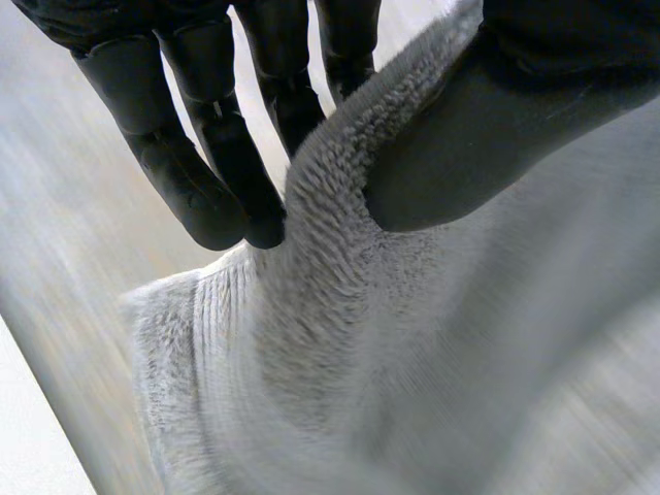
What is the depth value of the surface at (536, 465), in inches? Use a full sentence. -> From the lens, the surface at (536, 465) is about 20.8in away.
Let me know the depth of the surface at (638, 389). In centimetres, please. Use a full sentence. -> From the viewpoint of this photo, the surface at (638, 389) is 55.1cm away.
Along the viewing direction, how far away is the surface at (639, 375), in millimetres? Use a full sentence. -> Measured from the camera, the surface at (639, 375) is 556mm away.
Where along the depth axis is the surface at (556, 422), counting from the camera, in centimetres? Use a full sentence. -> The surface at (556, 422) lies at roughly 54.2cm from the camera.
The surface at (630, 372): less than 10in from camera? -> No.
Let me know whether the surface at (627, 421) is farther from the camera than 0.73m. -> No.
